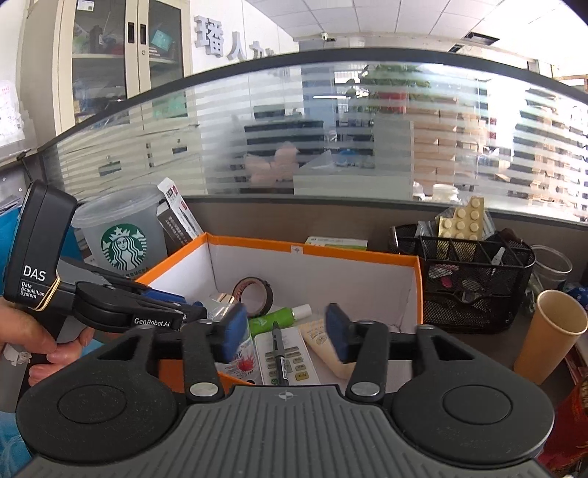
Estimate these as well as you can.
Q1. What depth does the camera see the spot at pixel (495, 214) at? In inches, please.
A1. Roughly 12.5 inches.

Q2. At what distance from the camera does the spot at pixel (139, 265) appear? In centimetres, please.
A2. Depth: 37.4 centimetres.

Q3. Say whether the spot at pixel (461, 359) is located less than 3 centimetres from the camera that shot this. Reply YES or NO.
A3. NO

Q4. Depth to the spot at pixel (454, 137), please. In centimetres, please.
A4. The depth is 30.7 centimetres.

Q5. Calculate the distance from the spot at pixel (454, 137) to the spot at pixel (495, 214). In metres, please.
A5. Somewhere around 0.130 metres.

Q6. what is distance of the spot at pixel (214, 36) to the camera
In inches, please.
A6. Approximately 74.6 inches.

